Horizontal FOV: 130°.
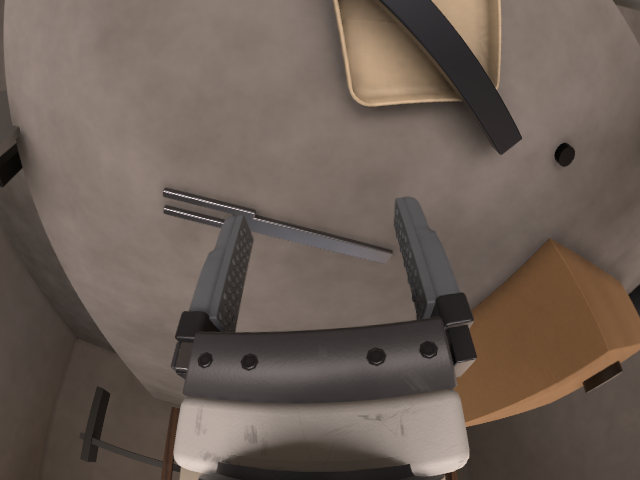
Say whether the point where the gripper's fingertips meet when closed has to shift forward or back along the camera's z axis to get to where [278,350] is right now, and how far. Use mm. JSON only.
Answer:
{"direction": "back", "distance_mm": 63}

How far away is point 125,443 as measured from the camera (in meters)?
2.22

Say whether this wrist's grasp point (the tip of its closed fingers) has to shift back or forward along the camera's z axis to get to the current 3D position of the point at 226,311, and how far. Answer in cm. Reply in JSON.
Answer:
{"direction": "back", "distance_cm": 3.4}

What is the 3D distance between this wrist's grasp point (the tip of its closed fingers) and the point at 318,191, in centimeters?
16.4

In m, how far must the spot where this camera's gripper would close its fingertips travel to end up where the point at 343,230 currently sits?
0.20

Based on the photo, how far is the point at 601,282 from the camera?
34.0 cm

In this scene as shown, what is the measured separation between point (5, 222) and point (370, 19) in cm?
284.3

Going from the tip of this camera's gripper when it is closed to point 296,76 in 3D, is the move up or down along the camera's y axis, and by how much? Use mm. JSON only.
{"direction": "up", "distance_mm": 125}

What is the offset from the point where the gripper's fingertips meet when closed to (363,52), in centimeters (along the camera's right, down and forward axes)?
(3.4, -13.9, 5.7)

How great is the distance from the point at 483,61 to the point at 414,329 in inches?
9.49

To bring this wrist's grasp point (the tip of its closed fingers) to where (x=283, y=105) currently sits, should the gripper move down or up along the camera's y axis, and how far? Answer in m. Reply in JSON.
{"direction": "up", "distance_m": 0.107}

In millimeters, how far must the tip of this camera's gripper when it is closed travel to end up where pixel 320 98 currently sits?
142

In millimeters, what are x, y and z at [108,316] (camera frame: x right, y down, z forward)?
(-498, 180, 516)

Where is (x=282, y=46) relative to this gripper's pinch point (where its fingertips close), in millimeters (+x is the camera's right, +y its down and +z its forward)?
(-30, -144, 56)

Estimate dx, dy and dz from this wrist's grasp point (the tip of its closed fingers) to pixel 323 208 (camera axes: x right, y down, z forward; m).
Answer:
(0.004, -0.025, 0.175)

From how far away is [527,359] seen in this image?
31.8 centimetres

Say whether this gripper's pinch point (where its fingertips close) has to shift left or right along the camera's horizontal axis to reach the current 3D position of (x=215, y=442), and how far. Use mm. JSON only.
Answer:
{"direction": "left", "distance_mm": 24}

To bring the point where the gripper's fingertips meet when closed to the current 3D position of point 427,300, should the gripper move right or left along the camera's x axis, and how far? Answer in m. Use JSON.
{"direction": "right", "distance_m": 0.034}

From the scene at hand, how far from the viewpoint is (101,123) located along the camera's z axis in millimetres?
216

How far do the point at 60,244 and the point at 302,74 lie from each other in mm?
484
